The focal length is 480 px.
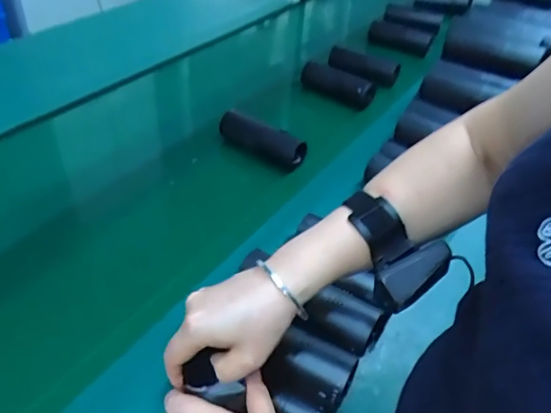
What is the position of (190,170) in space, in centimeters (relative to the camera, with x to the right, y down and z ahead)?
(-15.0, -6.4, 85.3)

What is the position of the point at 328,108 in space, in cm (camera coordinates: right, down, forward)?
(11.4, -21.1, 103.2)

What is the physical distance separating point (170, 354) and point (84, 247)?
442 mm

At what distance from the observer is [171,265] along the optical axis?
79.7cm

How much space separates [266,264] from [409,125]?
1.795 feet

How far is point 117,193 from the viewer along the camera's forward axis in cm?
78.3

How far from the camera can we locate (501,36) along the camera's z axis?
93.8 cm

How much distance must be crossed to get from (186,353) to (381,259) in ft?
0.56

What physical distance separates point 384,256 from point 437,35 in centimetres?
117.7

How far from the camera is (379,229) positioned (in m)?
0.39

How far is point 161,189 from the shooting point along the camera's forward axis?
32.25 inches

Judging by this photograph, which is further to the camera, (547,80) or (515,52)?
(515,52)

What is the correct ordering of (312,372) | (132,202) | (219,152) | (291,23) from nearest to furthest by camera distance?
1. (312,372)
2. (132,202)
3. (219,152)
4. (291,23)

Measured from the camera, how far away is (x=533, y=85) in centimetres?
35.9

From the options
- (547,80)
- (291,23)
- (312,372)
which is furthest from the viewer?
(291,23)

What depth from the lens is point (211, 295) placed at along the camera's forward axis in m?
0.38

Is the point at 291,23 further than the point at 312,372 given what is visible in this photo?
Yes

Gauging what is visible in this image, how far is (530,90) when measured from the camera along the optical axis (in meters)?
0.36

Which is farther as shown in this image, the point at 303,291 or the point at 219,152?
the point at 219,152

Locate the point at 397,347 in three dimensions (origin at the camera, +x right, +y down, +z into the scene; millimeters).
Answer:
(150, 174, 591)

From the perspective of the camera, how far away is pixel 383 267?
38.2 centimetres

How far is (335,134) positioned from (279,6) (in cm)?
91.8

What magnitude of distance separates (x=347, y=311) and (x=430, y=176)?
182 mm
